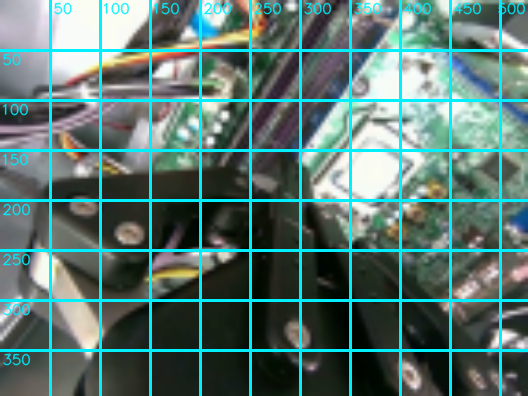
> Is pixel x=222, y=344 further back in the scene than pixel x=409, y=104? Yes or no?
no
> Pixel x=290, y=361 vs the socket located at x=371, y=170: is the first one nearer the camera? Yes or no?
yes
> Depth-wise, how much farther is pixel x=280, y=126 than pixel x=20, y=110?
Around 2.3 in deeper.
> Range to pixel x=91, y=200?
Somewhere near 3.0 in.
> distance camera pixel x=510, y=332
Roughly 7.5 in.
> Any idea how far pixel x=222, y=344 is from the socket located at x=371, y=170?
Approximately 6.5 in.
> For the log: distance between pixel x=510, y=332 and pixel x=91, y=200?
I get 9.1 in.
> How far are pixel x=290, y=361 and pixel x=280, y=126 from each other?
Around 6.0 in, point to point.
